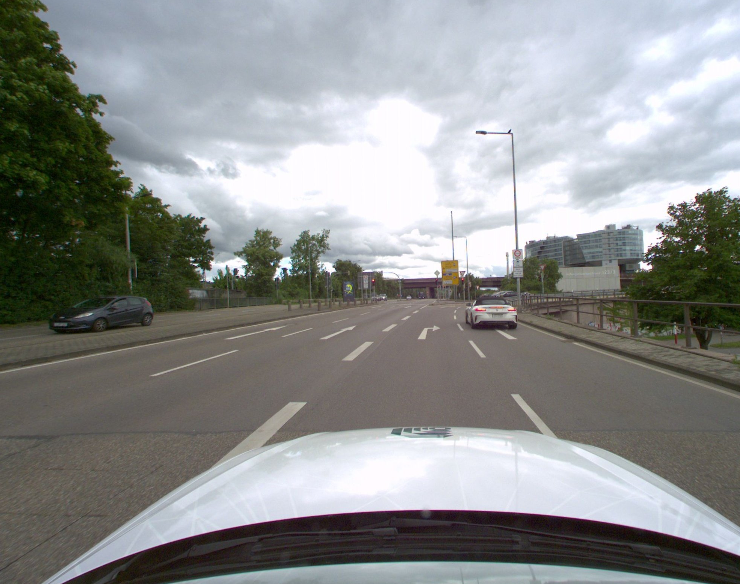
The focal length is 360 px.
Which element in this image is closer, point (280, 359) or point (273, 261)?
point (280, 359)

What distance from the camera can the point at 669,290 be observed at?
25.1m

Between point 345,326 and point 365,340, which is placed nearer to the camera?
point 365,340

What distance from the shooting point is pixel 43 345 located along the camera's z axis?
11653 mm

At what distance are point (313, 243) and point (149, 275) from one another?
42058 millimetres

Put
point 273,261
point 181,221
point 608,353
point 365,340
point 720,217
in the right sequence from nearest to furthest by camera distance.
point 608,353 → point 365,340 → point 720,217 → point 181,221 → point 273,261

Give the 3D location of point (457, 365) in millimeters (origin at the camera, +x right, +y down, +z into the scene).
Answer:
(1836, 1495, 7347)

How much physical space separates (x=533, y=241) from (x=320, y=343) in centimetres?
1557

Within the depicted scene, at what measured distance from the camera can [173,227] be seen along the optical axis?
99.2ft

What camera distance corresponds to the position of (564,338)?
11.2 meters

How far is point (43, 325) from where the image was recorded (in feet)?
66.1

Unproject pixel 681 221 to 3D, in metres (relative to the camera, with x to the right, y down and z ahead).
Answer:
(23.71, -5.29, 24.89)

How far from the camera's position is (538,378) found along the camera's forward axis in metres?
5.98

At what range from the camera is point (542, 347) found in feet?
30.8

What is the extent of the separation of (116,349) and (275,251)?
143 feet

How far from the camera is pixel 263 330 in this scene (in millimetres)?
15793

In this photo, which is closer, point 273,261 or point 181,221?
point 181,221

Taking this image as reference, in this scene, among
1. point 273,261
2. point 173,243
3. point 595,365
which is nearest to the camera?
point 595,365

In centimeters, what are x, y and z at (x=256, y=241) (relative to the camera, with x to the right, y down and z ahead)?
(-1493, -676, 5158)

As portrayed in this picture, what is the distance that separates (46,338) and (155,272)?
15432 mm

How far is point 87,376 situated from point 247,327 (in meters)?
9.72

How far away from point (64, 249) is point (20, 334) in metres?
11.7

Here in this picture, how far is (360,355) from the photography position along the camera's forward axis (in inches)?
353
